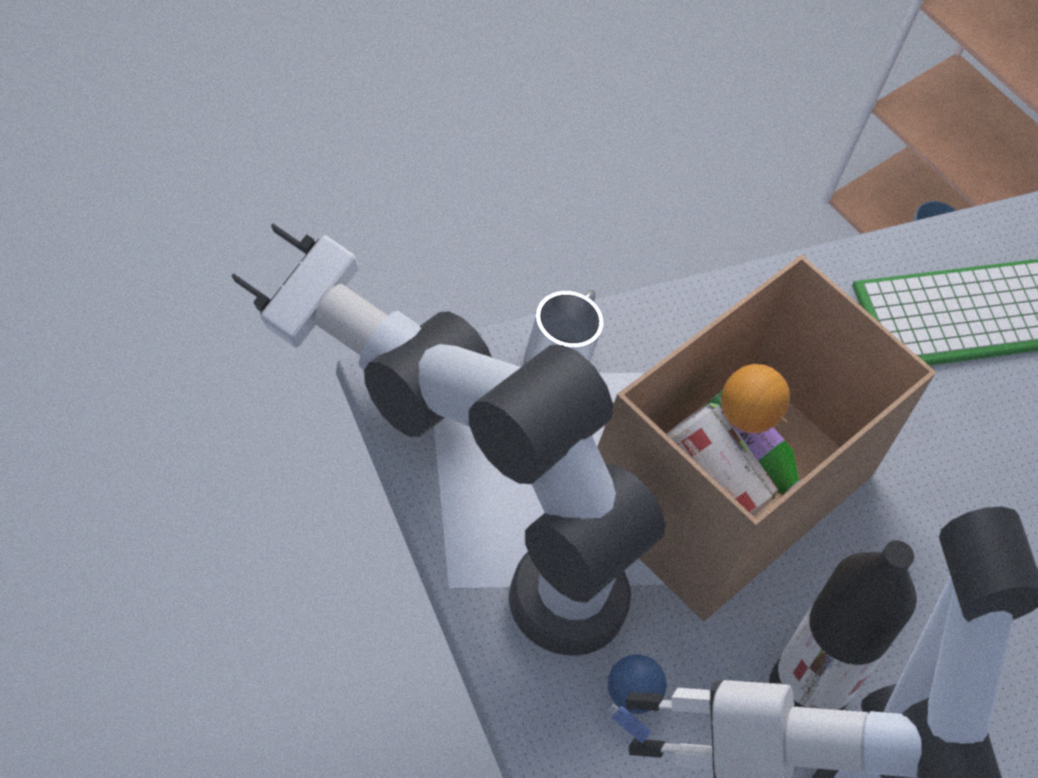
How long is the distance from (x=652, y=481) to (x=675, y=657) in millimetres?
202

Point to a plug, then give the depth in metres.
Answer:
(630,723), 1.788 metres

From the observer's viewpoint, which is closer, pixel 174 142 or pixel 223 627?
pixel 223 627

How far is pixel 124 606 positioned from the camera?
2903mm

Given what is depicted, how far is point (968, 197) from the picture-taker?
128.70 inches

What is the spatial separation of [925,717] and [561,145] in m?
1.997

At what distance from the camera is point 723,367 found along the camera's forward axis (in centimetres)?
228.2

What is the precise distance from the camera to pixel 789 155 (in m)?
3.606

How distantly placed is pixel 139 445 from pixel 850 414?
4.069 ft

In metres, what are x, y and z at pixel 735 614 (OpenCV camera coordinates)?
(0.240, 0.250, 2.190)

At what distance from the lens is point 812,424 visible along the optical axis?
2.343 meters

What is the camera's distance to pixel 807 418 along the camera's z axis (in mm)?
2347

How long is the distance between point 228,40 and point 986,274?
1.593m

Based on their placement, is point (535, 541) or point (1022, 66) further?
point (1022, 66)

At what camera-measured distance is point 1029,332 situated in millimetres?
2461

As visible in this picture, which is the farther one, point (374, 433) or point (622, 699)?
point (374, 433)

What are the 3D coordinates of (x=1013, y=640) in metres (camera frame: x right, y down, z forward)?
(0.558, 0.283, 2.230)

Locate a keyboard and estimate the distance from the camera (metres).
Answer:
(958, 310), 2.462 metres

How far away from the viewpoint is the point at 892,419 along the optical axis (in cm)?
214.7
